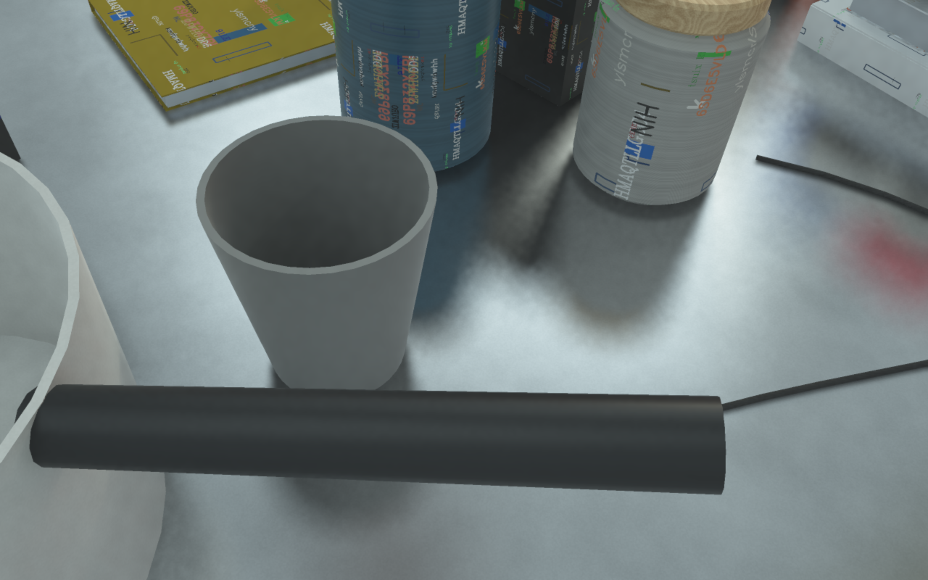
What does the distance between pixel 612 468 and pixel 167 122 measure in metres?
0.381

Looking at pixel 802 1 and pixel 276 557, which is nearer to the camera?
pixel 276 557

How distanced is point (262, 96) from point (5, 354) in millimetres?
216

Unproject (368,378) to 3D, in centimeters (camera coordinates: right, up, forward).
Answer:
(-4.0, -3.7, 33.2)

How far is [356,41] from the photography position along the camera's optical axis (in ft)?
1.264

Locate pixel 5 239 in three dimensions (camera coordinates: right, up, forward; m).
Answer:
(-0.174, 0.019, 0.300)

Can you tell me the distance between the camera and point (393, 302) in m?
0.297

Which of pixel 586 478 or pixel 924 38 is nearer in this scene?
pixel 586 478

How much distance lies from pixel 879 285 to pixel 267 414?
0.334 metres

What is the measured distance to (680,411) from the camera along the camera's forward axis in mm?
173

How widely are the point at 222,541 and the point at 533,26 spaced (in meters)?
0.330

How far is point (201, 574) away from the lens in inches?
11.36

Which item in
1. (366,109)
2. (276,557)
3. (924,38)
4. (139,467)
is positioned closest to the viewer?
(139,467)

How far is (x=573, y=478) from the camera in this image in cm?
17.6

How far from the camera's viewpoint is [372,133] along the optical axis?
316 mm

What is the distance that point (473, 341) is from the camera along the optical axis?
36.5 centimetres

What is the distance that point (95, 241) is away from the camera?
397mm
